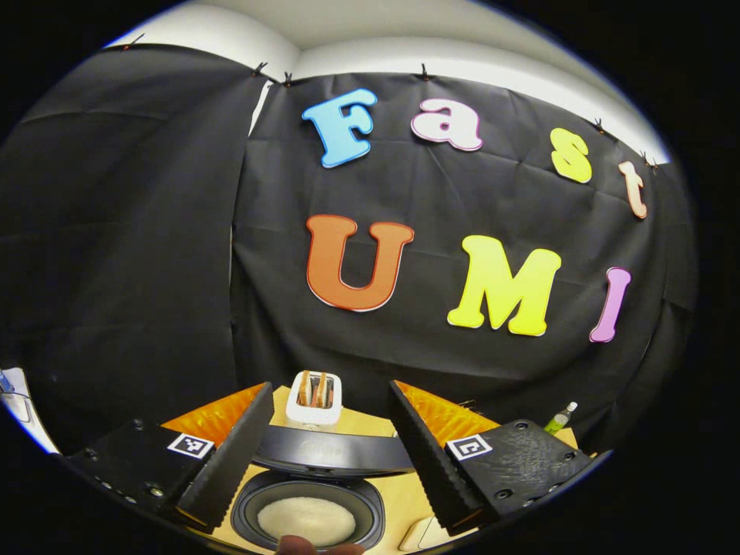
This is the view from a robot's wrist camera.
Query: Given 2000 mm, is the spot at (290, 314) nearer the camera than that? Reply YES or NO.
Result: YES
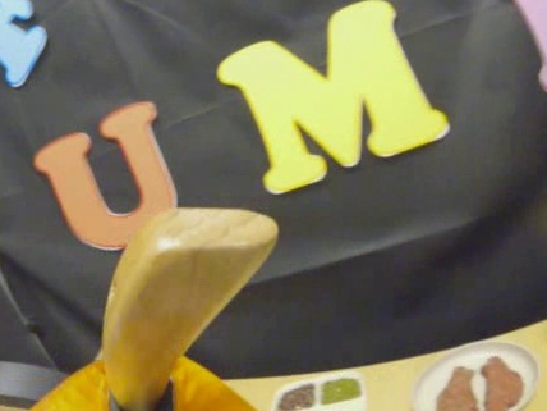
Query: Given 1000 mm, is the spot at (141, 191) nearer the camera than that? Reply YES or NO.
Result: YES
